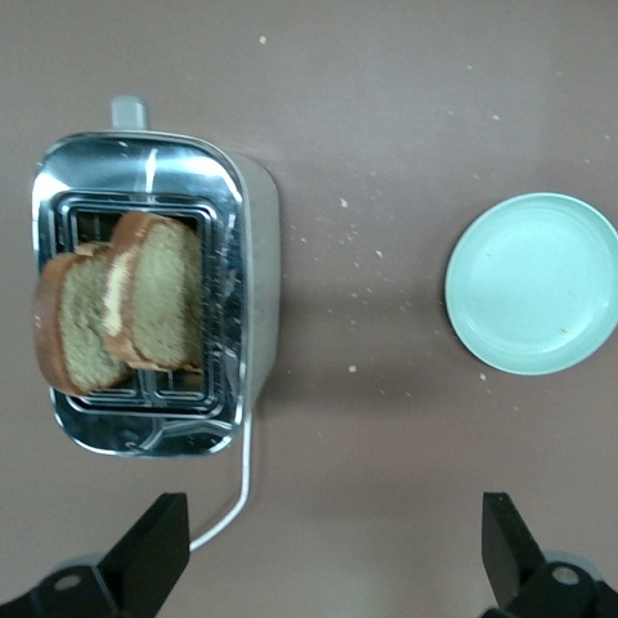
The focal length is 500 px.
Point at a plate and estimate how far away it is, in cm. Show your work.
Location: (537, 280)
Endpoints: (537, 193), (537, 374)
Size in pixels = 374 − 193 = 181 px
True size ≈ 19.9 cm
Distance from the camera = focal length × true size ÷ size in pixels = 500 × 19.9 ÷ 181 = 55.0 cm
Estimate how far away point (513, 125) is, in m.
0.519
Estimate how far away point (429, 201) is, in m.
0.534
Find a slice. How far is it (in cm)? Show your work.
Location: (153, 273)
Endpoints: (152, 214), (152, 368)
Size in pixels = 368 − 214 = 154 px
True size ≈ 10.4 cm
Distance from the camera = focal length × true size ÷ size in pixels = 500 × 10.4 ÷ 154 = 33.8 cm
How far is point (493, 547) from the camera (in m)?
0.139
